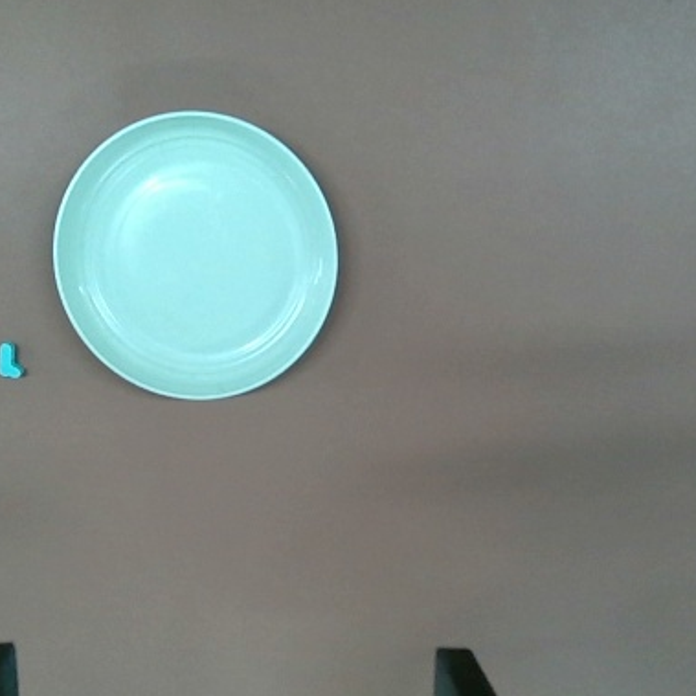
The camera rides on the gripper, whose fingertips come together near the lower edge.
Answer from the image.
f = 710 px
Am I, at my fingertips, closer than 22 centimeters to the blue plate seen at (195,235)? Answer yes or no. No.
